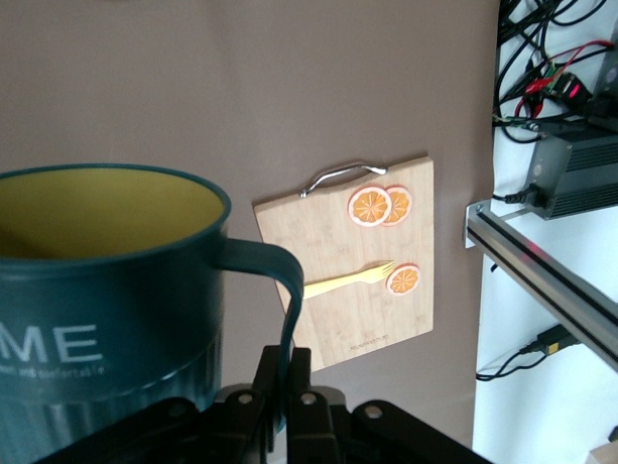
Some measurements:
The distance from the camera to the cup at (96, 323) is 3.9 inches.
The distance from the cup at (96, 323) to the point at (475, 446) is 46.4 inches.
The z-distance from the camera to the point at (581, 195) is 22.0 inches.
